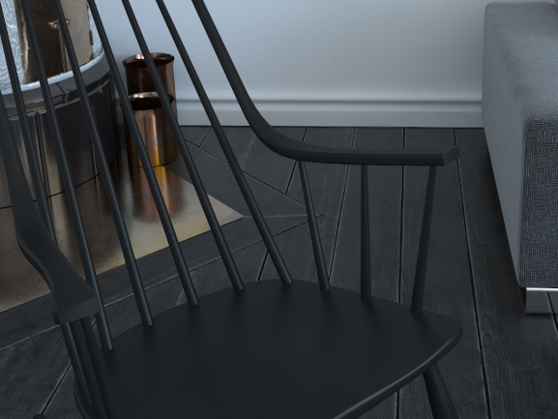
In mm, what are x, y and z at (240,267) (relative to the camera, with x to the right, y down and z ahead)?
(-96, 142, 2218)

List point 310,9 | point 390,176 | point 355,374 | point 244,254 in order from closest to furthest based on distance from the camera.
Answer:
1. point 355,374
2. point 244,254
3. point 390,176
4. point 310,9

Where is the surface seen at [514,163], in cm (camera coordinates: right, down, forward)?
(53, -10, 191)

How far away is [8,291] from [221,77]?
115cm

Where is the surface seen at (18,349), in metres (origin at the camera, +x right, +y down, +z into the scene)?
(-0.56, 0.29, 1.97)

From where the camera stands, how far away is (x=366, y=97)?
2951 mm

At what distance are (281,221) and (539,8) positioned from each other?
3.32ft

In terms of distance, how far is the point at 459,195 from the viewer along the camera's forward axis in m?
2.49

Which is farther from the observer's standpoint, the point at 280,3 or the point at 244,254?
the point at 280,3

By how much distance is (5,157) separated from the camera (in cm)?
126

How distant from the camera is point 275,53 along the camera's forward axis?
9.67 feet

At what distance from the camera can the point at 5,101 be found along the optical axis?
2.46 metres

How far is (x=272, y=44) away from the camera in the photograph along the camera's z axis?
2.93 metres

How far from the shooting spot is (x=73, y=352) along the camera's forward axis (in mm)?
1224

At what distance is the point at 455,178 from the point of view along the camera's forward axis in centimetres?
260

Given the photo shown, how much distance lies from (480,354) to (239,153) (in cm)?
125

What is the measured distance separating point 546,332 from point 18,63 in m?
1.59

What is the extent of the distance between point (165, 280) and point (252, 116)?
829 mm

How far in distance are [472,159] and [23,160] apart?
1.37 metres

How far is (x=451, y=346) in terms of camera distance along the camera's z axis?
1241 mm

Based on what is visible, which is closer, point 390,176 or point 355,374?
point 355,374

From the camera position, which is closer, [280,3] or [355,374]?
[355,374]

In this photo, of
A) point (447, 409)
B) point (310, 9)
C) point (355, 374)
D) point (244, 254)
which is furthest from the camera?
point (310, 9)
